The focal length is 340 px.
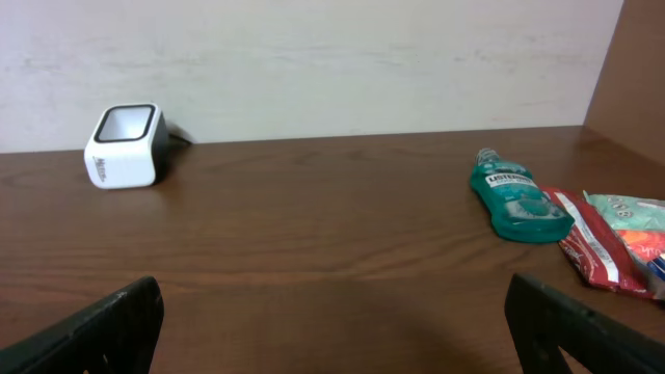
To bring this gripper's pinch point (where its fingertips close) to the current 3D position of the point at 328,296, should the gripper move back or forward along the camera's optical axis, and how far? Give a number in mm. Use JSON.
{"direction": "forward", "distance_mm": 195}

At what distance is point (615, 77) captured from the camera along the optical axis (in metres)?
0.55

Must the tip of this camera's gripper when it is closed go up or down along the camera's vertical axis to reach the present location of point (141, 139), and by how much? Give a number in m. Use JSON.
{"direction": "up", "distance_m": 0.095}

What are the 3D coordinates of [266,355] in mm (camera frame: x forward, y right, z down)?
(245, -46, 124)

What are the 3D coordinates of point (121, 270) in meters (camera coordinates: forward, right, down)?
(0.323, -0.202, 0.082)

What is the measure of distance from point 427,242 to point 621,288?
0.532 ft

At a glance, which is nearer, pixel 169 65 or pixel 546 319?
pixel 546 319

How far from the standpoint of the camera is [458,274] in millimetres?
308

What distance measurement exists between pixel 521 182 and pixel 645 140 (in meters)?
0.30

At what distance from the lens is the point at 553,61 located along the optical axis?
551 millimetres

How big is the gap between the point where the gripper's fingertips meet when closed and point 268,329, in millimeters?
191

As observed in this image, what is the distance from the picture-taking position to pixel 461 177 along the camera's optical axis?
1.499ft

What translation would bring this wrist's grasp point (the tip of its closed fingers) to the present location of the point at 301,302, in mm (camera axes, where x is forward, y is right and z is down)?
(190, -23, 64)

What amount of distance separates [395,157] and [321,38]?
21.0 centimetres

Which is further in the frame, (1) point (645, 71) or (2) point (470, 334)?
(1) point (645, 71)

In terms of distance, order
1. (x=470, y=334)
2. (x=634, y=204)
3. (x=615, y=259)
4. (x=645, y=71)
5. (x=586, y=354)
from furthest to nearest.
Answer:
(x=645, y=71) → (x=634, y=204) → (x=615, y=259) → (x=470, y=334) → (x=586, y=354)

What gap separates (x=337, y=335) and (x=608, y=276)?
23.7 centimetres

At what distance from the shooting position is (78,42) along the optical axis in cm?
49.0

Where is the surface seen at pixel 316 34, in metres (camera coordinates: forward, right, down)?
(0.503, -0.020, -0.226)

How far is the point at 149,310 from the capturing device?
8.5 centimetres

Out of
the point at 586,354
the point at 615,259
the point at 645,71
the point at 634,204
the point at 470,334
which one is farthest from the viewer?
the point at 645,71

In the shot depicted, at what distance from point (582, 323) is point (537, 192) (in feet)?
1.14

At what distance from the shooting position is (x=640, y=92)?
50.9cm

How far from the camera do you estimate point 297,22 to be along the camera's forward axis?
494 millimetres

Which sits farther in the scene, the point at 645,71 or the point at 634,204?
the point at 645,71

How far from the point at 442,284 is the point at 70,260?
1.202ft

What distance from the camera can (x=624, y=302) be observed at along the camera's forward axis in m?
0.28
